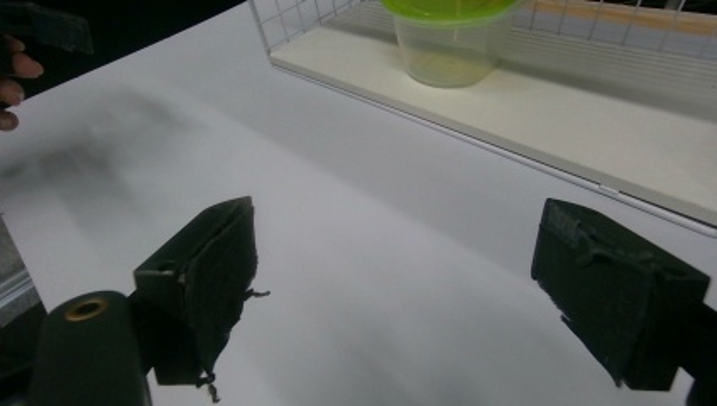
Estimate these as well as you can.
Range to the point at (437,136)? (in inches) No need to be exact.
The point at (437,136) sits about 11 inches away.
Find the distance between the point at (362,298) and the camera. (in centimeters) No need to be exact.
20 centimeters from the camera.
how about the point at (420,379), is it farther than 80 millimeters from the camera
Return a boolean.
True
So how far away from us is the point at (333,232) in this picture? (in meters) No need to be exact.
I'd estimate 0.23 meters.
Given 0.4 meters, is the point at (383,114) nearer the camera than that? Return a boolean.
True
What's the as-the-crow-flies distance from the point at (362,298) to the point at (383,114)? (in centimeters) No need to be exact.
It comes to 17 centimeters.
